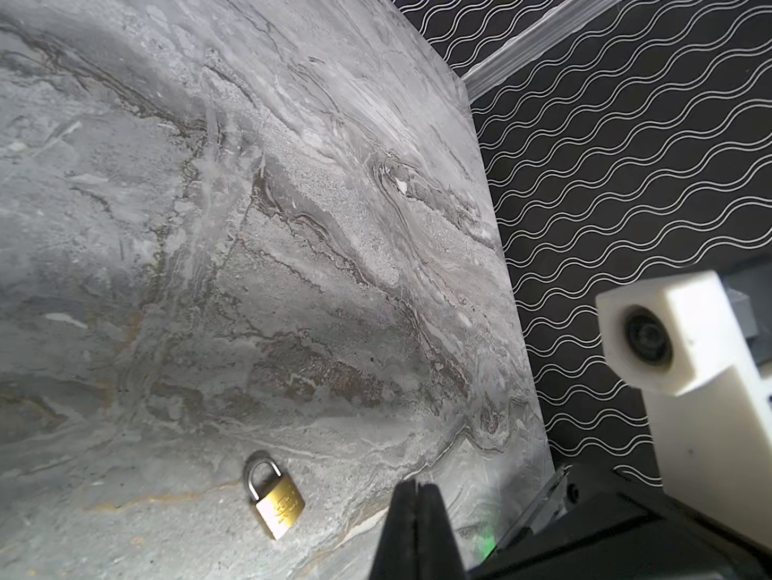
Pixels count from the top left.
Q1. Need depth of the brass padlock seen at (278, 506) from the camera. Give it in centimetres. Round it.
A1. about 21 centimetres

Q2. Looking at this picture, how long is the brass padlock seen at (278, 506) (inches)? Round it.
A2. about 2 inches

